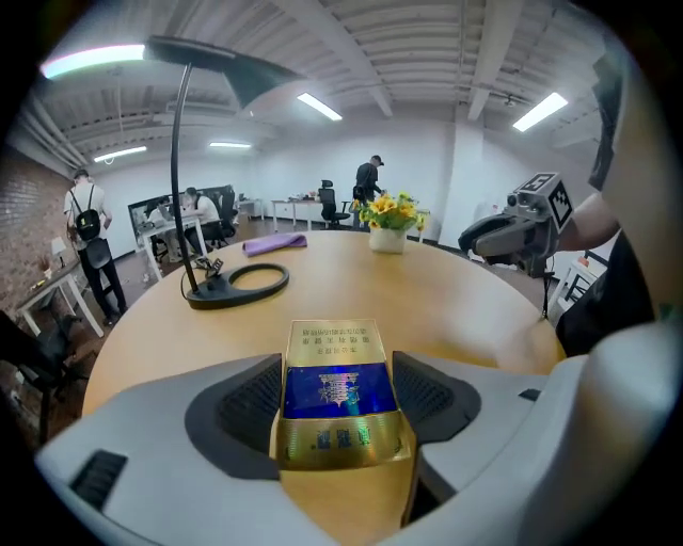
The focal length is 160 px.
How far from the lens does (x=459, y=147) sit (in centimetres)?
215.1

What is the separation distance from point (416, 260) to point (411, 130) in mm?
3734

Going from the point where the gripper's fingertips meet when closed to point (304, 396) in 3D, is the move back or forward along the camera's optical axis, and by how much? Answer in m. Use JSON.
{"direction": "back", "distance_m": 0.035}

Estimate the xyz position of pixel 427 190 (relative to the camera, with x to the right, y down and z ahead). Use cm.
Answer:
(177.3, -172.3, 293.4)

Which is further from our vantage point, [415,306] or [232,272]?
[232,272]

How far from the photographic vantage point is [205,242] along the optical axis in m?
2.053

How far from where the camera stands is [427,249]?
1.836 feet

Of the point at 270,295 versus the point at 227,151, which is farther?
the point at 227,151

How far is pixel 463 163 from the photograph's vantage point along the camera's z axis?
7.377ft

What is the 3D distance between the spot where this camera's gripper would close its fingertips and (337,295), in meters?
0.176

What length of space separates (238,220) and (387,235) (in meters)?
5.739

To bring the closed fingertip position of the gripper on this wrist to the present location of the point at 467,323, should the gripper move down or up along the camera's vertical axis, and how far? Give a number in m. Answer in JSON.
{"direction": "down", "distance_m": 0.029}

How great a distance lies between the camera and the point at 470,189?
2.391 metres

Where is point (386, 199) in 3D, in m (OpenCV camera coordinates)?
(0.135, -0.220, 0.455)

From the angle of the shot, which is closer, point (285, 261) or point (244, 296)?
point (244, 296)

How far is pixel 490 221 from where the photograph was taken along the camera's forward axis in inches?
7.61

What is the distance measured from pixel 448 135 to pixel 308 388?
406.0 centimetres

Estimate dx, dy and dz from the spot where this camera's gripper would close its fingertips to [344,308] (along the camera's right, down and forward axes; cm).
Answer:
(-0.4, 0.3, 14.4)

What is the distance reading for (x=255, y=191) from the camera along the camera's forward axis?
17.634ft

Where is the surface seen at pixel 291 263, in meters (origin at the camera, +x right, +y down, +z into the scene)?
(-0.125, -0.024, 0.399)

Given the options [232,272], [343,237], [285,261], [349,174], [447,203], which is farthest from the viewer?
[349,174]

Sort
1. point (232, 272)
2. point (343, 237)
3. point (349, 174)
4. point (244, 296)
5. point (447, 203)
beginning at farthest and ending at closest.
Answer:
point (349, 174) → point (447, 203) → point (343, 237) → point (232, 272) → point (244, 296)

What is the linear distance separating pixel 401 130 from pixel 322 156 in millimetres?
2042

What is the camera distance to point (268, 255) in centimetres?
45.3

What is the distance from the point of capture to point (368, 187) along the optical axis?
264.4cm

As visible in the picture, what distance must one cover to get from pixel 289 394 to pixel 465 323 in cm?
27.2

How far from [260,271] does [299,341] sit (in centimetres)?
30.8
